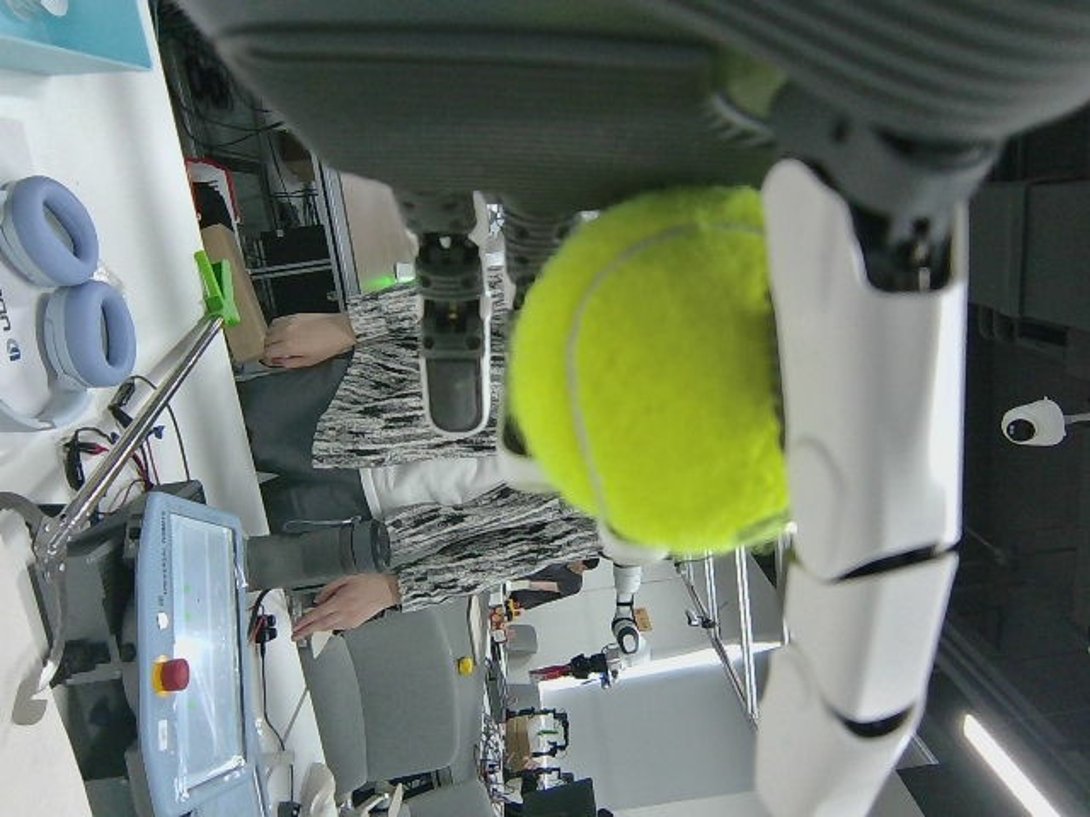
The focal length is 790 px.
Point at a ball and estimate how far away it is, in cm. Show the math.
Location: (644, 382)
Edges: (629, 202), (657, 546)
Apparent size = sqrt((657 - 629)^2 + (546 - 202)^2) = 345 px
Actual size ≈ 4.7 cm
Distance from the camera = focal length * actual size / apparent size = 790 * 4.7 / 345 = 10.8 cm
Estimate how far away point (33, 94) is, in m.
0.771
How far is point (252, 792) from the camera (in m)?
0.862
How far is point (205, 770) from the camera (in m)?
0.754
